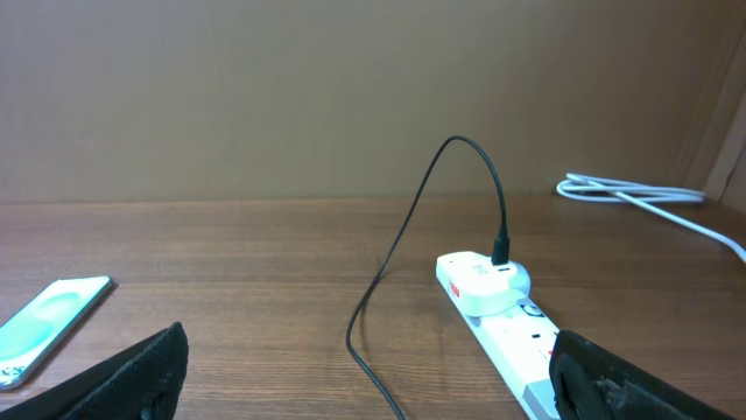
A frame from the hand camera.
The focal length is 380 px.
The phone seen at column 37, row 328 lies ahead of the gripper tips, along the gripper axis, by 20.5 cm.
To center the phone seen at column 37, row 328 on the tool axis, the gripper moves 32.0 cm left and 18.3 cm down.
